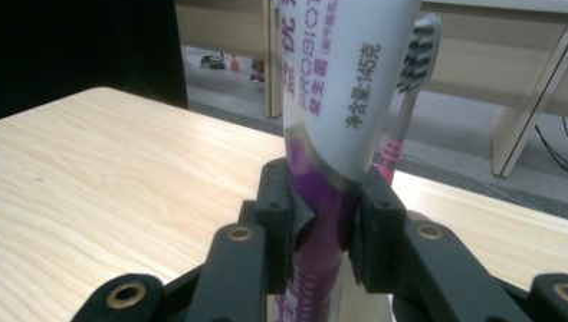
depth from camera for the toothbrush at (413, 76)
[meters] 0.128
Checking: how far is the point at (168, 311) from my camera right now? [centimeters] 6.2
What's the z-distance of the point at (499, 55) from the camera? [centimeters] 116.0
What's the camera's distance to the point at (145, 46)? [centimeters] 128.8
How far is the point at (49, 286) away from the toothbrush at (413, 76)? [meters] 0.277
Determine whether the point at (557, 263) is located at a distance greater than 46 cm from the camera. no
